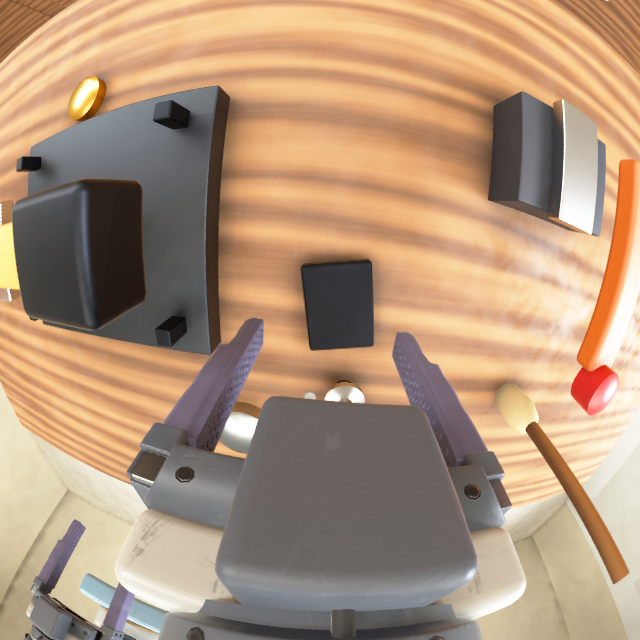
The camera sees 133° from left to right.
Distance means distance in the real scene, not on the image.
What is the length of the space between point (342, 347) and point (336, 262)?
0.077 metres

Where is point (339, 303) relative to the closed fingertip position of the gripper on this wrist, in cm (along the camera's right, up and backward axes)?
(1.1, 2.5, -6.7)

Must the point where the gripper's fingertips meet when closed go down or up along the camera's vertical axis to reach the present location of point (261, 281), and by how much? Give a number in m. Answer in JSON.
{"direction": "up", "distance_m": 0.046}

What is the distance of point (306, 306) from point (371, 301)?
56 mm

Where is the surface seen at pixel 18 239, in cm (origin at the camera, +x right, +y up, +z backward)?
(-11.3, 3.0, -5.5)

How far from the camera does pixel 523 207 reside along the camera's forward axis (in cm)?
17.9

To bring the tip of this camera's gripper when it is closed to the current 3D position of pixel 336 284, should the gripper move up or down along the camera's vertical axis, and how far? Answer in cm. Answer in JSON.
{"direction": "up", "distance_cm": 4.0}

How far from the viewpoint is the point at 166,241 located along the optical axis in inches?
8.02

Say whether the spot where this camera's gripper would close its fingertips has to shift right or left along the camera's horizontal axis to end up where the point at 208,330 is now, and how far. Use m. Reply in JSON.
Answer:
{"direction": "left", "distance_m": 0.106}

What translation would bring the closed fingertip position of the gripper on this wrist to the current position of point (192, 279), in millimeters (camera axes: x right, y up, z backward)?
(-114, 45, -48)

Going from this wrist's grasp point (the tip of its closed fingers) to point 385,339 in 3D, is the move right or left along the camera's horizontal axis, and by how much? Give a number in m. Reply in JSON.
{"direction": "right", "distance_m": 0.057}

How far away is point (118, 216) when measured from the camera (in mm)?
71

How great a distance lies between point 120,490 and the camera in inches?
72.99

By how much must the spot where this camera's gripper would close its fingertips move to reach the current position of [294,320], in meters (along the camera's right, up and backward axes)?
(-0.030, 0.010, -0.089)

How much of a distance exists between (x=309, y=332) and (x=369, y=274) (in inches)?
2.89

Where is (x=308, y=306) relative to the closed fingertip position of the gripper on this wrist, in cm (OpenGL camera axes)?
(-1.6, 2.3, -6.8)

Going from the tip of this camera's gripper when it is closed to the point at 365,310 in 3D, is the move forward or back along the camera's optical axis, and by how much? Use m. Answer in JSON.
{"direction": "forward", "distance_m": 0.068}

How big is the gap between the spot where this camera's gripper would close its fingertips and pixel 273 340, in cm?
11.1

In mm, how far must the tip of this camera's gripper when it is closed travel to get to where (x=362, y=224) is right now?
110

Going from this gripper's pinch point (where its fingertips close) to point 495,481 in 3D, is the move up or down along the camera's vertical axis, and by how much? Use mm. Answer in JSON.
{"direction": "down", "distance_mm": 39}
